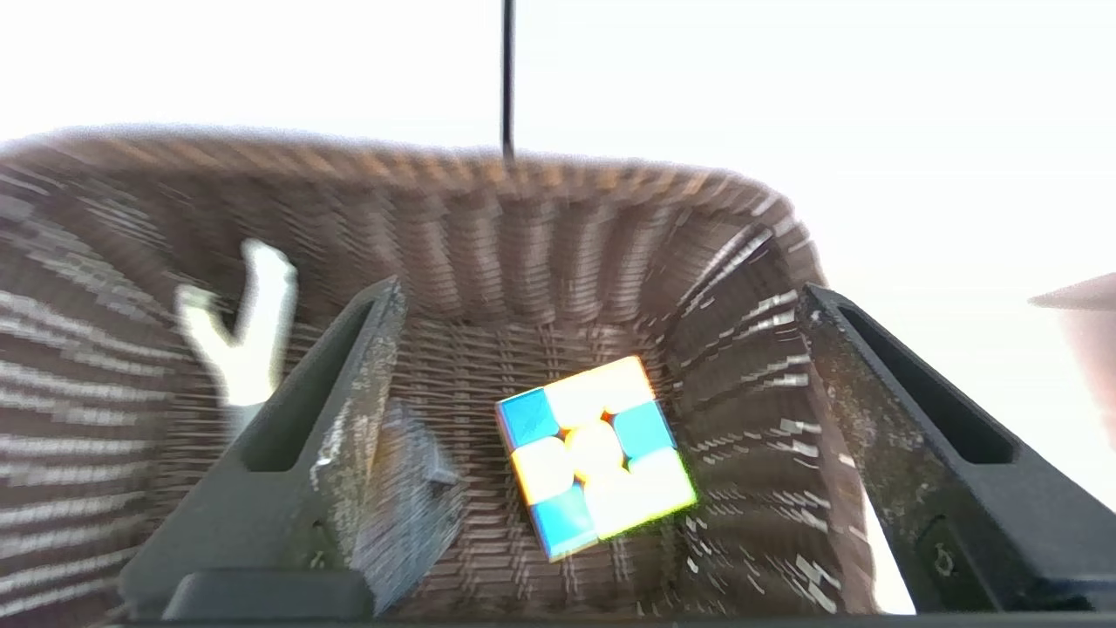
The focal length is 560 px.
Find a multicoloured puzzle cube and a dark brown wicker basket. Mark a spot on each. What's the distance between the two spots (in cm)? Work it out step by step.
Multicoloured puzzle cube: at (602, 476), depth ≈ 23.1 cm
Dark brown wicker basket: at (575, 264), depth ≈ 25.3 cm
Offset across the image ≈ 9.0 cm
Depth offset = 25.3 - 23.1 = 2.2 cm
Straight-line distance = √(offset across the image² + depth offset²) = √(9.0² + 2.2²) = 9.3 cm
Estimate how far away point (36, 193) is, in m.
0.191
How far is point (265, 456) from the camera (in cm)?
8.0
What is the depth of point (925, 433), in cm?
8.2
